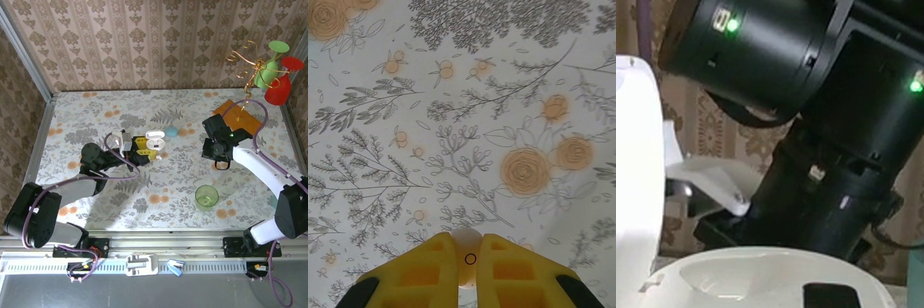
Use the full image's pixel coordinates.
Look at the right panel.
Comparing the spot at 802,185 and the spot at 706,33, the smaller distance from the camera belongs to the spot at 706,33.
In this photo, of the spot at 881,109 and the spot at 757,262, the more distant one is the spot at 881,109.
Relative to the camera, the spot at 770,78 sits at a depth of 243 mm.
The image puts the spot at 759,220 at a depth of 288 mm.
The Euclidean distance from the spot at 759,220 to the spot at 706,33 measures 99 mm.
